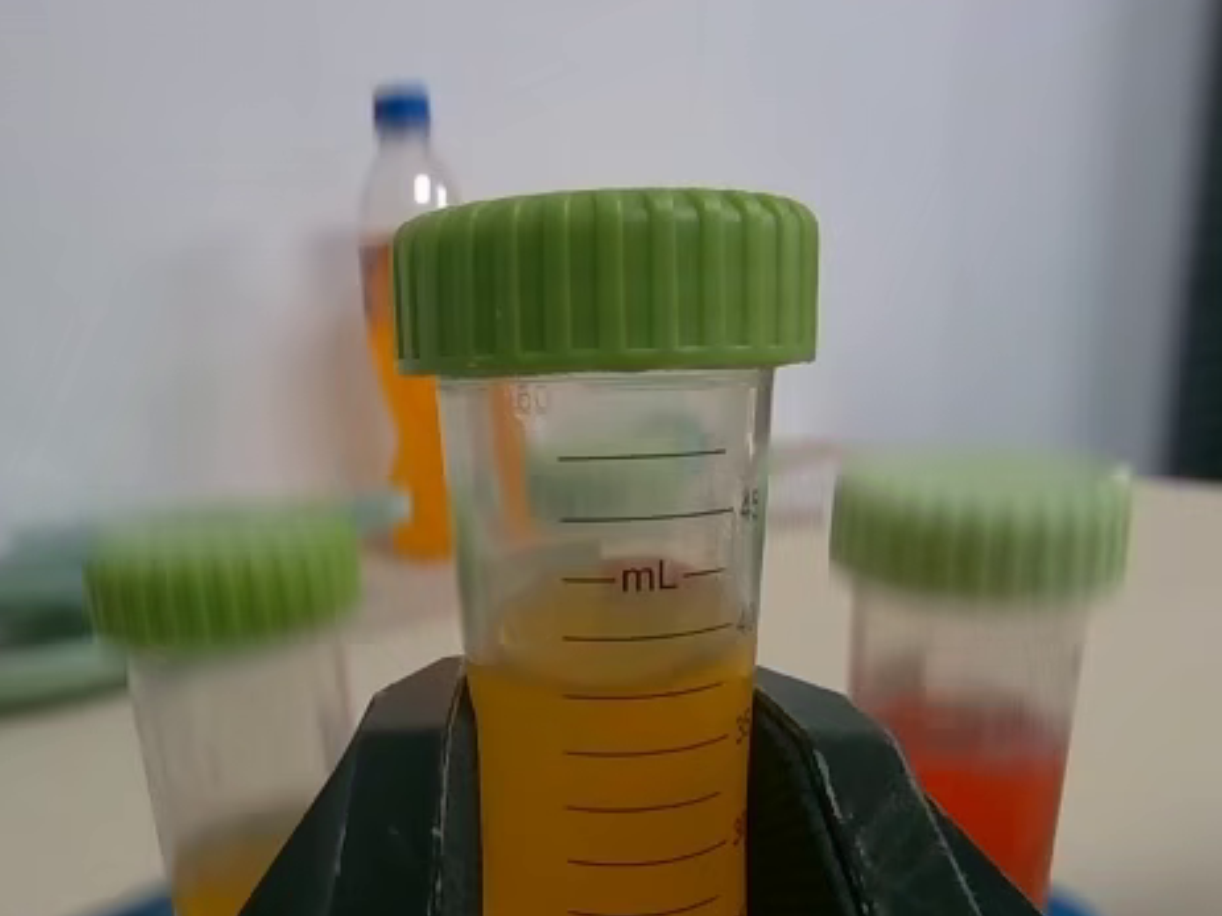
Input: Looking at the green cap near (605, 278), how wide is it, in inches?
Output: 0.5 in.
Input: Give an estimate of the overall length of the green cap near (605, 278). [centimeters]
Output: 3.3 cm.
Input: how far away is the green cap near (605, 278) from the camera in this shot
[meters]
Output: 0.074 m.
